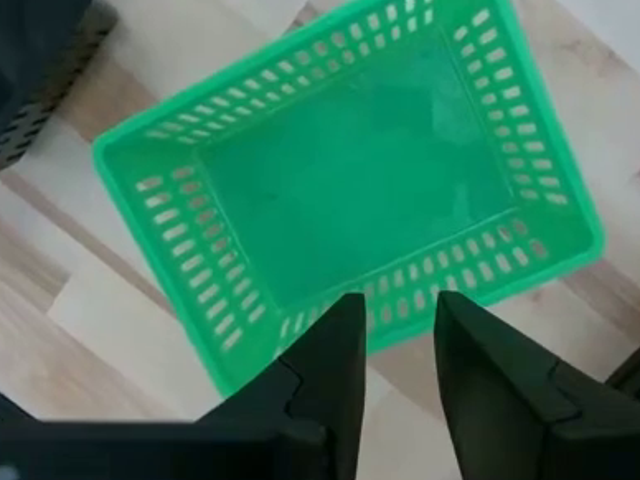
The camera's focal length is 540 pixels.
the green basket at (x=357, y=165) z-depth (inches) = 9.6
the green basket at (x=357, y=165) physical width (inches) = 5.9
